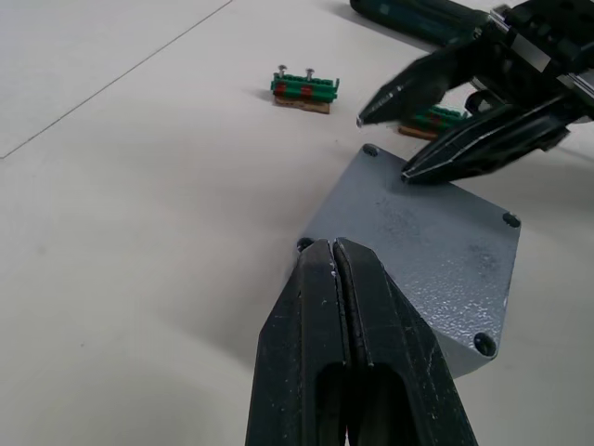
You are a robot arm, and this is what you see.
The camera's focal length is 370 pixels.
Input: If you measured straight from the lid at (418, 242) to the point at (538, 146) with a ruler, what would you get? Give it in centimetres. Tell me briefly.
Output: Straight-line distance, the lid at (418, 242) to the point at (538, 146): 7.4 cm.
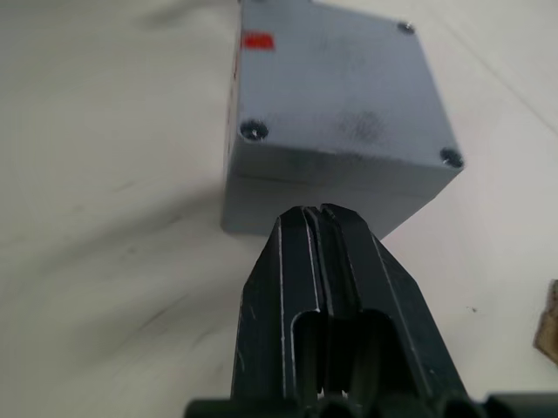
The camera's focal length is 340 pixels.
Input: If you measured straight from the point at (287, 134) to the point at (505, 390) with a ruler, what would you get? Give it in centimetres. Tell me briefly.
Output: Straight-line distance, the point at (287, 134) to the point at (505, 390): 12.6 cm.
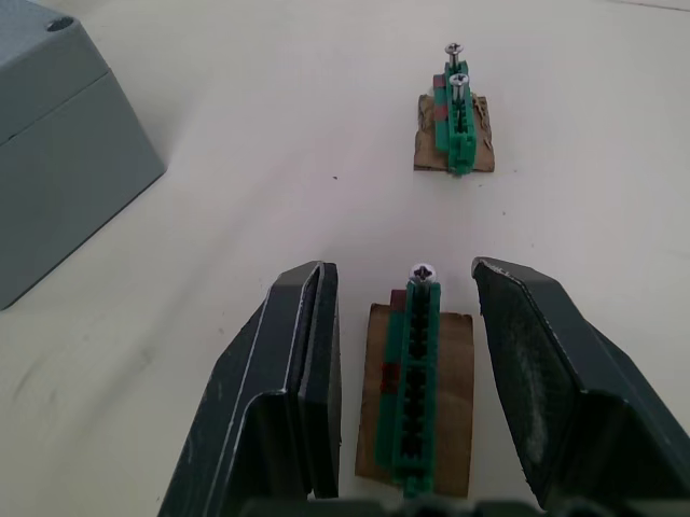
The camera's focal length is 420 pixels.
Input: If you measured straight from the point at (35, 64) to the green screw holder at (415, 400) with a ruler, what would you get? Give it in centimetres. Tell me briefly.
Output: Straight-line distance, the point at (35, 64) to the green screw holder at (415, 400): 12.2 cm.
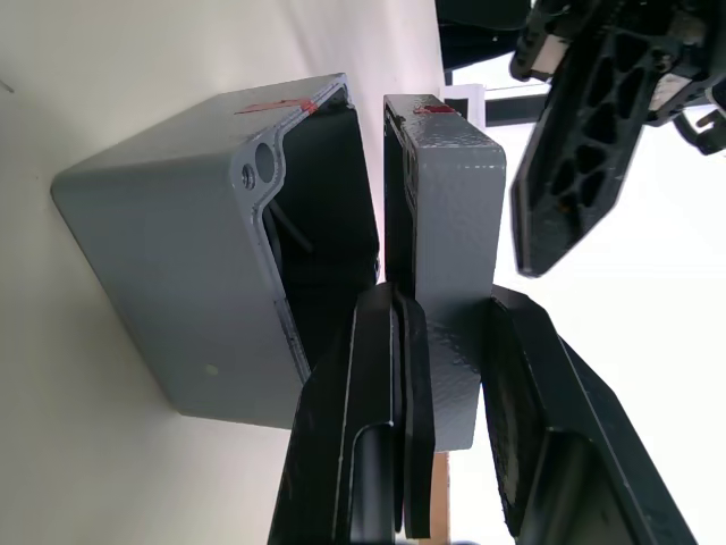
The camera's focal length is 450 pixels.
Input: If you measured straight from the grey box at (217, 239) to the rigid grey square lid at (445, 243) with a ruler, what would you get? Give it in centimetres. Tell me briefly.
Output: Straight-line distance, the grey box at (217, 239) to the rigid grey square lid at (445, 243): 4.1 cm.
